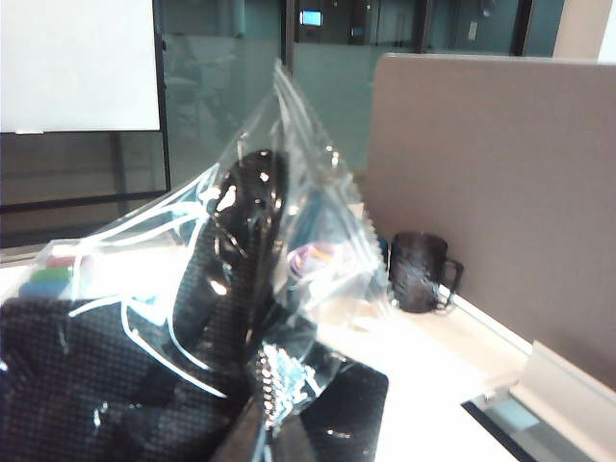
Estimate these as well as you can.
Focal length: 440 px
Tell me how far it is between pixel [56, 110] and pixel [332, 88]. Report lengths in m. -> That's roughly 1.698 m.
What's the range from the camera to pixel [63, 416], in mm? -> Close to 99 mm.
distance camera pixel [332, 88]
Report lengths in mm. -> 3034 mm.
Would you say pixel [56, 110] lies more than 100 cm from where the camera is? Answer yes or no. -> Yes
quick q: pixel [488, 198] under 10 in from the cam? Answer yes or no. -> No
